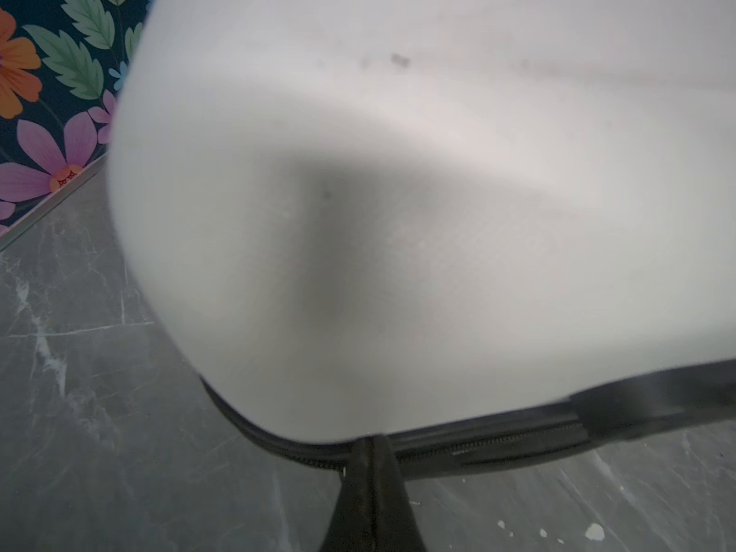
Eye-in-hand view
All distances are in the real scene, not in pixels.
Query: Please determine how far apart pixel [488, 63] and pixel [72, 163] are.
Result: Around 474mm
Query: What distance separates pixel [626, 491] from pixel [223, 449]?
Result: Around 275mm
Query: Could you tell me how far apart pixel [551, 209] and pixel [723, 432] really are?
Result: Around 322mm
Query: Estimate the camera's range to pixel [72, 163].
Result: Around 365mm
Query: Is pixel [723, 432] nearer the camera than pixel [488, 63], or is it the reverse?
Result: Pixel [488, 63]
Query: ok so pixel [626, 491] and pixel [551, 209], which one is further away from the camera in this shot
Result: Pixel [626, 491]
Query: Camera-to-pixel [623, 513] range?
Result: Around 202mm
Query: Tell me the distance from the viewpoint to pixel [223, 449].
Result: Around 201mm
